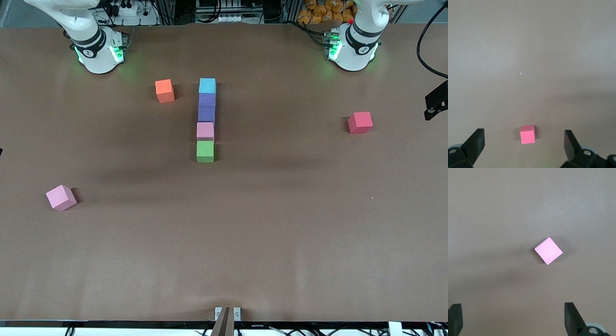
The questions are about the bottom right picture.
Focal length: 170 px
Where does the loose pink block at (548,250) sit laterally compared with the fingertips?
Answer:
right by 3.3in
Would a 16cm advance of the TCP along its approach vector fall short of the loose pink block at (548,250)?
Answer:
yes
